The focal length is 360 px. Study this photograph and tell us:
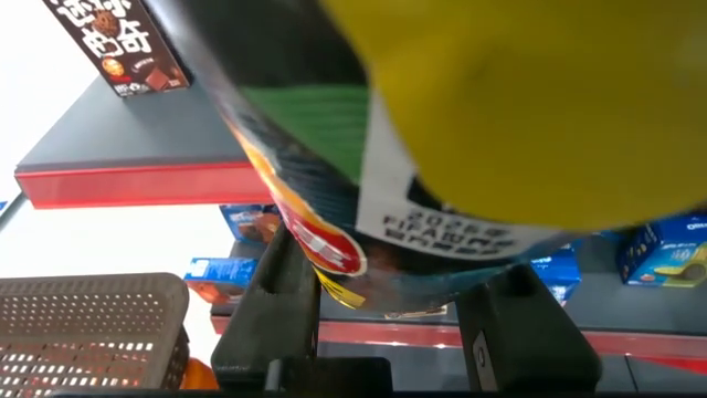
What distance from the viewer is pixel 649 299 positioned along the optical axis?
0.574 meters

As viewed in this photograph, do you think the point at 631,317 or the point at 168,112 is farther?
the point at 631,317

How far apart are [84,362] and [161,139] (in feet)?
0.753

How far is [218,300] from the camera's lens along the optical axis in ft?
2.135

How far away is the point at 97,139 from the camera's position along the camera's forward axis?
0.365 meters

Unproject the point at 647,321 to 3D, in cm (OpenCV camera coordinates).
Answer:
(45.5, 17.7, 55.8)

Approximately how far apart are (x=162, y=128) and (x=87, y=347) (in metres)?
0.229

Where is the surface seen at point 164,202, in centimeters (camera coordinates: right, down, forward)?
(-17.6, -0.3, 34.6)

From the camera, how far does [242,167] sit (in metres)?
0.312

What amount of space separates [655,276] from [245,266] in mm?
648

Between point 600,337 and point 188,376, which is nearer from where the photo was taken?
point 188,376

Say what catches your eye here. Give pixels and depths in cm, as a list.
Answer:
- cart [99,315]: 34.3 cm

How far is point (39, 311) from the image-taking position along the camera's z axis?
353 millimetres

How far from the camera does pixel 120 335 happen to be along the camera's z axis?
0.355 meters

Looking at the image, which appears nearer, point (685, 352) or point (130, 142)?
point (130, 142)

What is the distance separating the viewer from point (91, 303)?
0.334m

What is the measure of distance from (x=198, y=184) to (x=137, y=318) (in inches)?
5.45

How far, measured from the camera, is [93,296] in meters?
0.328
